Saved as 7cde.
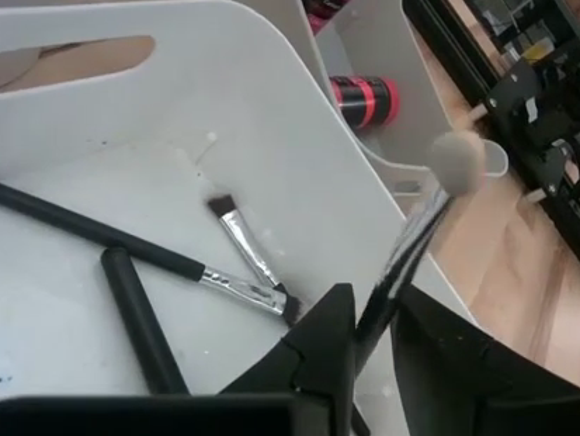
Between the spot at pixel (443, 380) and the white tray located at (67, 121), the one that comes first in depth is the spot at pixel (443, 380).
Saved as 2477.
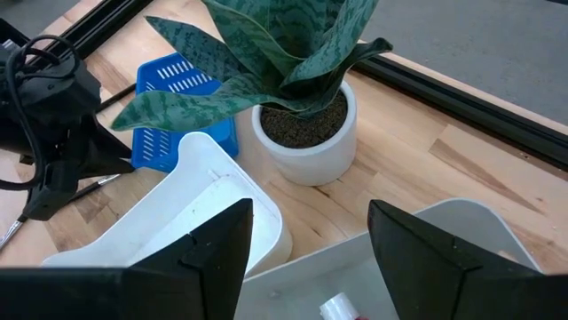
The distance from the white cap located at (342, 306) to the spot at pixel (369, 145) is 16 cm.
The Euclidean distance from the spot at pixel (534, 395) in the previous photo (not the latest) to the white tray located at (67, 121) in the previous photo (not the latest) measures 17 cm.
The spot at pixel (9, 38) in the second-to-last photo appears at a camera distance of 12 cm.
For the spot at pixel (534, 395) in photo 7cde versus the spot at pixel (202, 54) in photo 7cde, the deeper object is the spot at pixel (202, 54) in photo 7cde.
